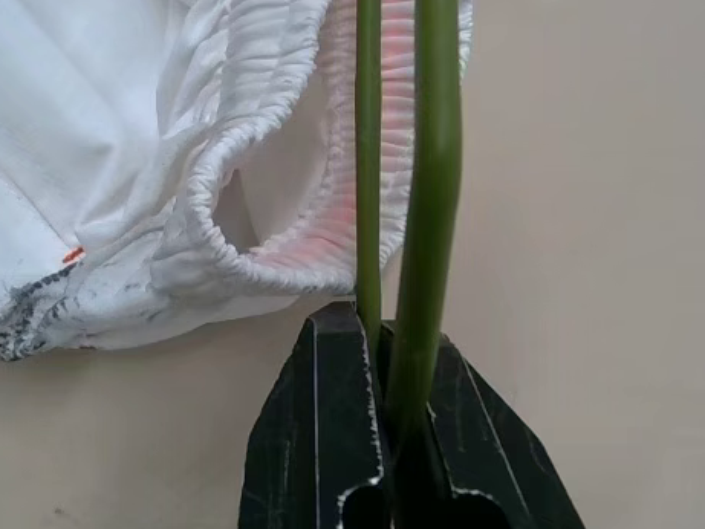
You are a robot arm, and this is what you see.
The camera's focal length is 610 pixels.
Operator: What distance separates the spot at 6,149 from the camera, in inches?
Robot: 4.6
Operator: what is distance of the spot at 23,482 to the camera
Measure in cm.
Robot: 11.0
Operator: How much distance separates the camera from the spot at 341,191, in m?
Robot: 0.106
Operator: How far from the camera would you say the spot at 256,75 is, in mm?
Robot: 104
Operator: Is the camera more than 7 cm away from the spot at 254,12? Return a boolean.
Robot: true
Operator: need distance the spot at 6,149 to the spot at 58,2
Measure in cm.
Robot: 3.8
